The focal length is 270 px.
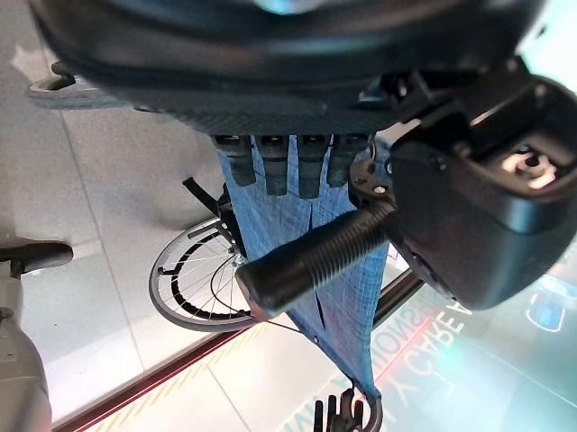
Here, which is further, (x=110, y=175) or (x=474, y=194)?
(x=110, y=175)

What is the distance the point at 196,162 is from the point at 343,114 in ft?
2.876

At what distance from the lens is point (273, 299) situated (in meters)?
0.118

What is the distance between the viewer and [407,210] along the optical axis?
8.9cm

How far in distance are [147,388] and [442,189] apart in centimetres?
136.4

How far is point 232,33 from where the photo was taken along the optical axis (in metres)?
0.044

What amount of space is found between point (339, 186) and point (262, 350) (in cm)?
131.7

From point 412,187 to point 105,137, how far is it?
0.808 m

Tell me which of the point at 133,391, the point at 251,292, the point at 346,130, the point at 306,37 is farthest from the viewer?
the point at 133,391

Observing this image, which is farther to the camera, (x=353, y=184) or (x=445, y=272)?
(x=353, y=184)

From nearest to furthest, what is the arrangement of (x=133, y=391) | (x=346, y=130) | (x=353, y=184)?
(x=346, y=130) → (x=353, y=184) → (x=133, y=391)

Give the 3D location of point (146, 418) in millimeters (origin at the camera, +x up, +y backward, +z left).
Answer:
(-740, -1025, 580)

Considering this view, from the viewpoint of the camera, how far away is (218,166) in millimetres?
920

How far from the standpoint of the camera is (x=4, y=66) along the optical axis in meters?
0.503

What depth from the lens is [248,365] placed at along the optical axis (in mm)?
1237

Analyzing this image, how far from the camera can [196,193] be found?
864 mm

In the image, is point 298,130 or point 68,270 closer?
point 298,130

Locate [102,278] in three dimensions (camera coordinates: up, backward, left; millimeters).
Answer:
(-165, -814, 589)

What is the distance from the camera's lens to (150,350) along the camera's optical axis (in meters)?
1.052

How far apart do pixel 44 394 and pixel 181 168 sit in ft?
2.054

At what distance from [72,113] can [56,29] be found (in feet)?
2.525

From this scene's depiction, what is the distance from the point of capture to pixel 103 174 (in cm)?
70.3

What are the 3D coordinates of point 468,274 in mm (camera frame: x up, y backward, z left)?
(-16, -82, -50)
